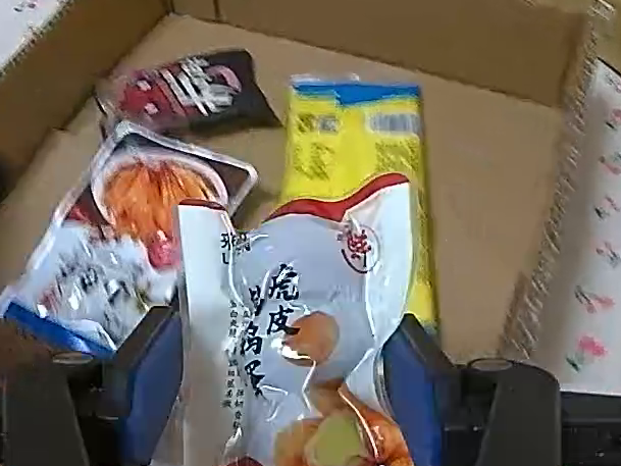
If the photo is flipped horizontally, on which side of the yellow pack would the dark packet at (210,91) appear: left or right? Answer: right
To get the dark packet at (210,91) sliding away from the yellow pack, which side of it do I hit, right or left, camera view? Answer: right
